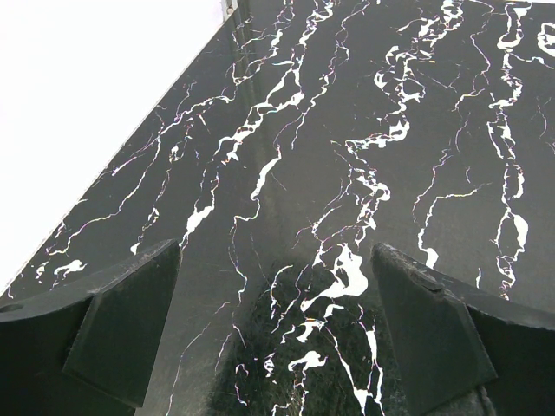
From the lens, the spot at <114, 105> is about 348 mm away.
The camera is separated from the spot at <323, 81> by 355 mm.
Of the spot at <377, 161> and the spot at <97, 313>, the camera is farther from the spot at <377, 161>.
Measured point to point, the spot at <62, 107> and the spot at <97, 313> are 285 mm apart.
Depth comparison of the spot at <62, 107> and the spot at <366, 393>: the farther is the spot at <62, 107>.
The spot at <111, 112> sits 345 mm from the camera.
